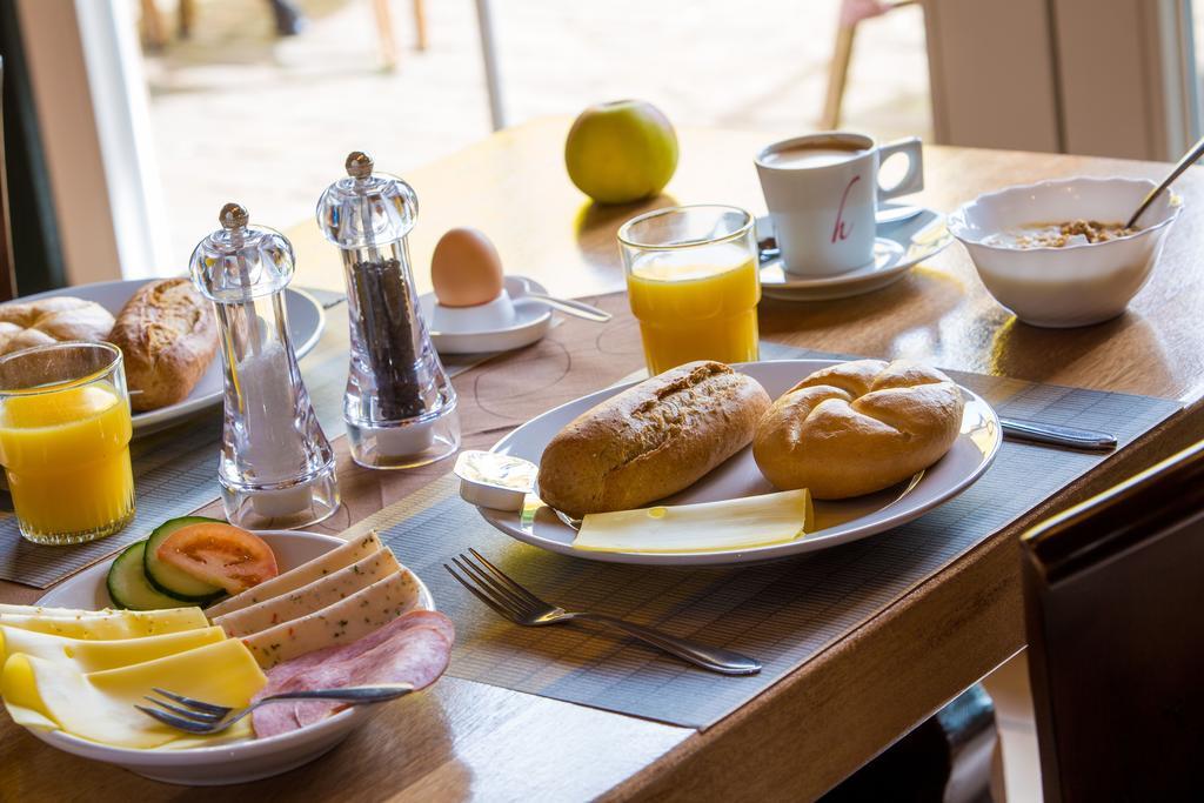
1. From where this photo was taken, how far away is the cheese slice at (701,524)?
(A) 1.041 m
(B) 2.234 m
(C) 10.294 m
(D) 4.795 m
(A) 1.041 m
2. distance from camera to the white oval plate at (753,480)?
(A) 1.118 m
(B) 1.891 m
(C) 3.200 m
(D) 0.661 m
(A) 1.118 m
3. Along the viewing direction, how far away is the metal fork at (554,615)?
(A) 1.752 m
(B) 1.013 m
(B) 1.013 m
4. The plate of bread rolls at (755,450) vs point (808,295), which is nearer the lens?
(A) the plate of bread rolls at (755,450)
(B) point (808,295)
(A) the plate of bread rolls at (755,450)
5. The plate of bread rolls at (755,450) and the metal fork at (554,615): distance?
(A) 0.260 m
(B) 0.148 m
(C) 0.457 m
(B) 0.148 m
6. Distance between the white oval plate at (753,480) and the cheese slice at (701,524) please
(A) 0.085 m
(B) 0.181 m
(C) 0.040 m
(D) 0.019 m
(A) 0.085 m
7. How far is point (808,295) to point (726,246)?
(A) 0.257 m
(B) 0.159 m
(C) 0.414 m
(B) 0.159 m
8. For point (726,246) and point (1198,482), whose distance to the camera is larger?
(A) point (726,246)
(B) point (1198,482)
(A) point (726,246)
